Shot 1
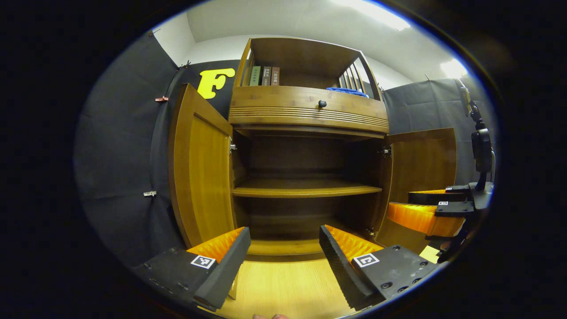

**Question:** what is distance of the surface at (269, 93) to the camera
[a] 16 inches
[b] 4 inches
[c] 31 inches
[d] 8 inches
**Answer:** a

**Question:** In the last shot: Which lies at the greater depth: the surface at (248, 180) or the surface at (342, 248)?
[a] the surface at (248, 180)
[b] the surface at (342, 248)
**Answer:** a

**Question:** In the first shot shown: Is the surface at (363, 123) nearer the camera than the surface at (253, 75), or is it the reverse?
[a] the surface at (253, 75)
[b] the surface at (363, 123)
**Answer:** b

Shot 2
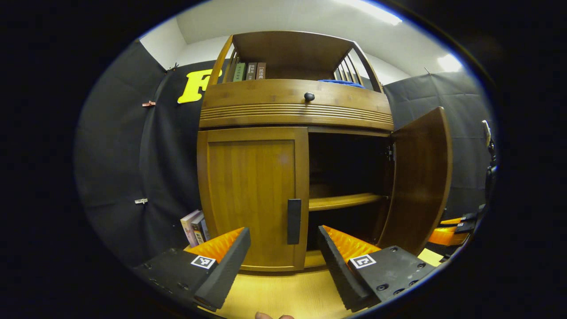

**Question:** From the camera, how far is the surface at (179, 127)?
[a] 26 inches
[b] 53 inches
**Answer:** a

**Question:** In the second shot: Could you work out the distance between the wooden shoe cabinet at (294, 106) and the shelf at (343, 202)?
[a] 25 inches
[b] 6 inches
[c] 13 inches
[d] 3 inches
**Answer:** c

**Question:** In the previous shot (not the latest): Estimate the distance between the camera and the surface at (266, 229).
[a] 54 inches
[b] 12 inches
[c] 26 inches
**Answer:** c

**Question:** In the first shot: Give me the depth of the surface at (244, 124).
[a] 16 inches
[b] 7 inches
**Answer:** a

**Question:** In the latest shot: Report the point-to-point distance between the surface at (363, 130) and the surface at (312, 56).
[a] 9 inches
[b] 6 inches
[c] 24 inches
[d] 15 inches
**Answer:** c

